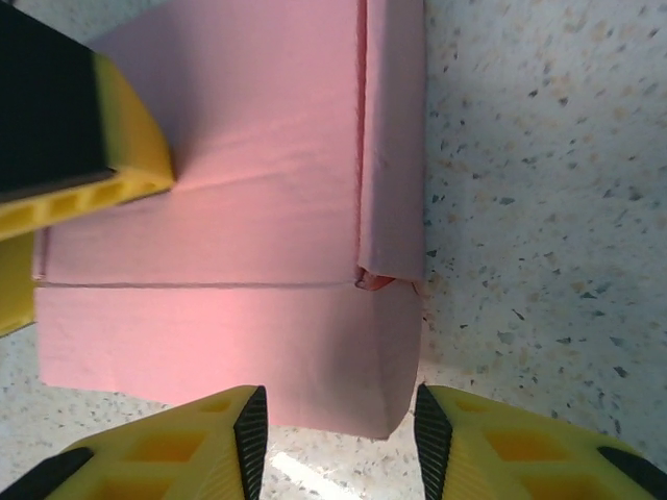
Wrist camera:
> How far does the pink paper box at (241, 240) lie from the point of view of this shot? (Unit: meters) Return JSON.
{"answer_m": 0.117}
> How far does the spot at pixel (566, 371) lie from the point of view of this shot? (Unit: meters) Return JSON.
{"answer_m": 0.107}
> Which is nearest the camera out of the spot at pixel (250, 190) and the spot at pixel (15, 120)? Return JSON.
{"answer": "spot at pixel (15, 120)"}
